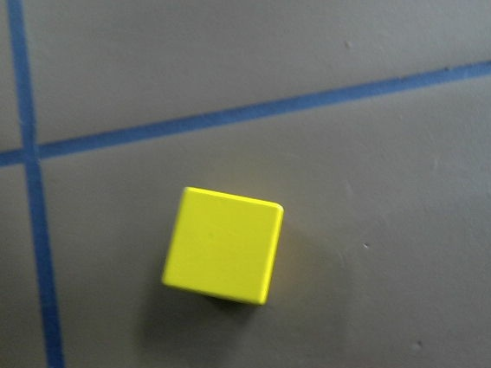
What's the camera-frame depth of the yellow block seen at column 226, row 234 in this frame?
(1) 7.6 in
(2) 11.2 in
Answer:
(1)
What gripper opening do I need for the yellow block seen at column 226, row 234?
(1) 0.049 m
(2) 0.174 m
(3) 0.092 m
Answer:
(1)
